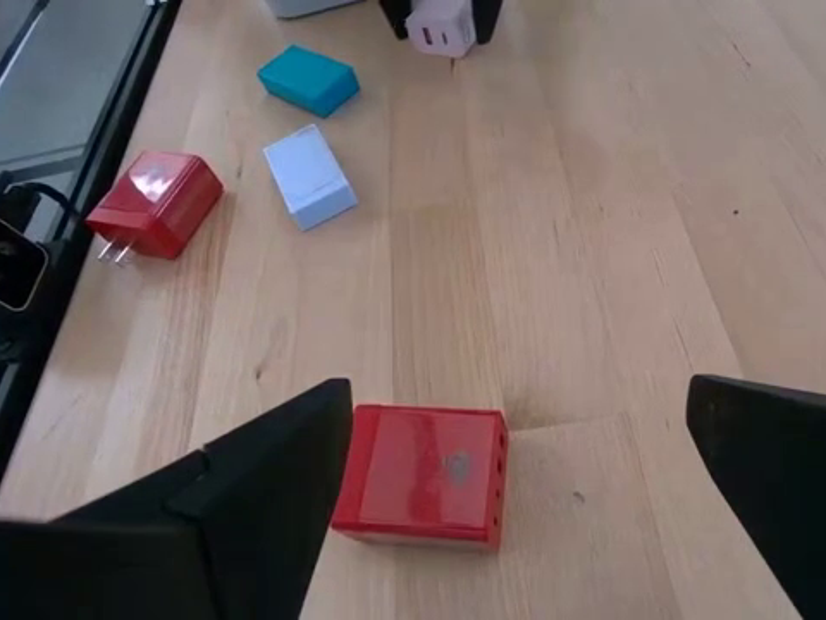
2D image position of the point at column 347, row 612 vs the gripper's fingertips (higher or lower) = lower
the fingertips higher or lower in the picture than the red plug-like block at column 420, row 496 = higher
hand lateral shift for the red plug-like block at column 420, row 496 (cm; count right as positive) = -2.9
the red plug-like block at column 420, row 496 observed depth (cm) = 18.7
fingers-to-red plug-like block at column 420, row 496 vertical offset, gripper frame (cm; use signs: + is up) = -6.9
